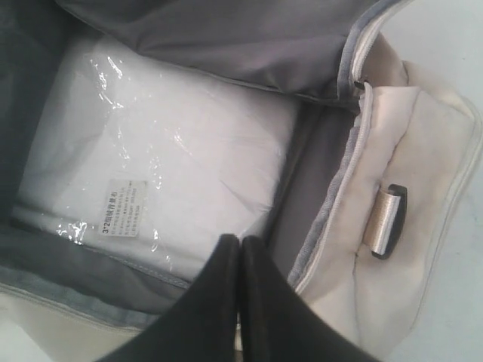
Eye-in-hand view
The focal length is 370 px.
**Question:** What is the real-world size of the short metal barrel at (385, 220) at its longest? Use a full sentence.
**Answer:** The actual length of the short metal barrel at (385, 220) is close to 4.7 cm.

**Question:** If I drew a straight line from the flat white packet at (167, 158) to the short metal barrel at (385, 220), how long would it be? Use a full sentence.
**Answer:** The vector from the flat white packet at (167, 158) to the short metal barrel at (385, 220) has a length of 18.3 cm.

**Question:** Please tell me the depth of the short metal barrel at (385, 220) as seen from the camera. Use a full sentence.
**Answer:** The camera sees the short metal barrel at (385, 220) at a depth of 23.2 cm.

